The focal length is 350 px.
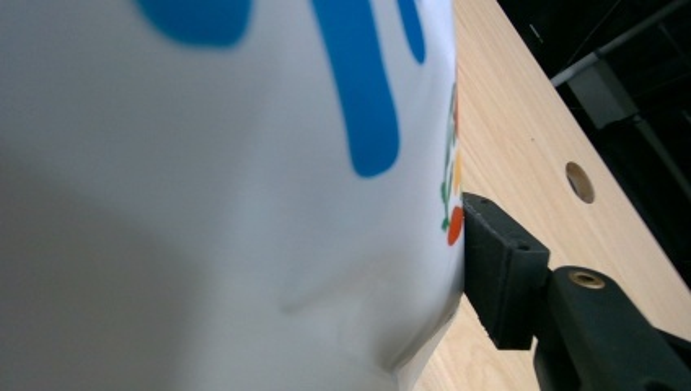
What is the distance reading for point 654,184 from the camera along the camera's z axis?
40.71 inches

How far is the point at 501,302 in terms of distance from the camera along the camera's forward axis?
7.7 centimetres

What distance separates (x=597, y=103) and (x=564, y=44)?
1.531 feet

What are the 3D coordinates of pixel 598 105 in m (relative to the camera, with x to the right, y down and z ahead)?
(1.009, -0.362, 1.388)

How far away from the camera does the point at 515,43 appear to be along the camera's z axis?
1.431ft

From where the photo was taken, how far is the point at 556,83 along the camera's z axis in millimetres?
1433

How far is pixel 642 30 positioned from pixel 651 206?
766 millimetres

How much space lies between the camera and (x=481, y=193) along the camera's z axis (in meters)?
0.290

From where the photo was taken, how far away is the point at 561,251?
317 mm

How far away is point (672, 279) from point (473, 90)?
0.328 m

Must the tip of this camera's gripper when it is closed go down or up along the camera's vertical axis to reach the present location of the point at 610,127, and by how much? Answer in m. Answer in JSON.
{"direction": "up", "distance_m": 0.202}

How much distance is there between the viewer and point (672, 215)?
3.322 feet

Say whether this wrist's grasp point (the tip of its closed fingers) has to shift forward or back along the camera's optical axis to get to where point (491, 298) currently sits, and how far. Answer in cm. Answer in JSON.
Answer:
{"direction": "back", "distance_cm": 3.2}

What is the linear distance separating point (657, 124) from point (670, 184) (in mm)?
221

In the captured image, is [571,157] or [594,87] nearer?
[571,157]

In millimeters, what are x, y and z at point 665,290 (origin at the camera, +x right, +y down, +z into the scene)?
(356, 105, 389)

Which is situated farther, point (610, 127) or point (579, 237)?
point (610, 127)

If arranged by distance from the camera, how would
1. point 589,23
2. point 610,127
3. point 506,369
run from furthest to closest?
1. point 589,23
2. point 610,127
3. point 506,369

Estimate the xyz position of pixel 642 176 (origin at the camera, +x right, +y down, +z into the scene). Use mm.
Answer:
(867, -57, 1018)

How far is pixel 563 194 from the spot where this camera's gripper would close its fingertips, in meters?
0.324

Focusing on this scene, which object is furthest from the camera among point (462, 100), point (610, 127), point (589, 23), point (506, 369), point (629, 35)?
point (589, 23)

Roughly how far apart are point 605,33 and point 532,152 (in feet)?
5.342

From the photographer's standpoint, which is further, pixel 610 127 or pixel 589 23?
pixel 589 23

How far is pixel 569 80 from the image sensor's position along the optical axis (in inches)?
56.40

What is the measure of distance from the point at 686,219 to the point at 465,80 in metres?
1.161

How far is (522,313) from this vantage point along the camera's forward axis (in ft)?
0.250

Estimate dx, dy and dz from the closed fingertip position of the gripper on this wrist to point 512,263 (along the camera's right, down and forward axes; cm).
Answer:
(2.6, 0.6, -3.9)
